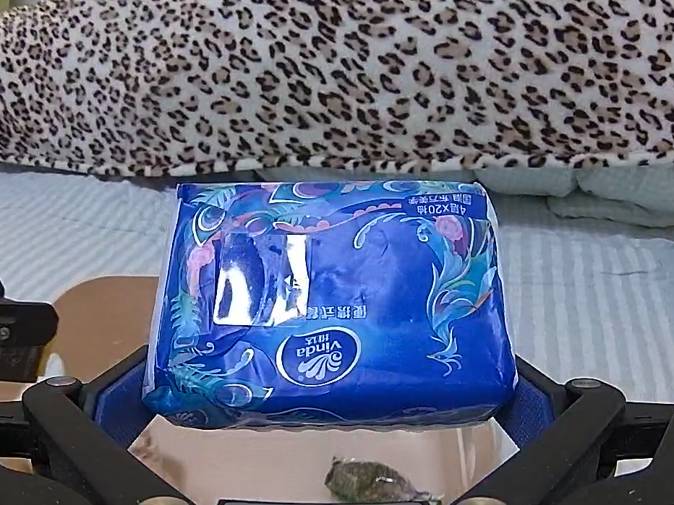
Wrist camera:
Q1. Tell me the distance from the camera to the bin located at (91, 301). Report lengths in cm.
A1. ~39.5 centimetres

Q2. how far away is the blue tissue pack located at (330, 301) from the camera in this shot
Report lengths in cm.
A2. ~11.7 centimetres

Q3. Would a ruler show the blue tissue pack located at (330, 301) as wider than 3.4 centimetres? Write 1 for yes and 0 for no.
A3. 1

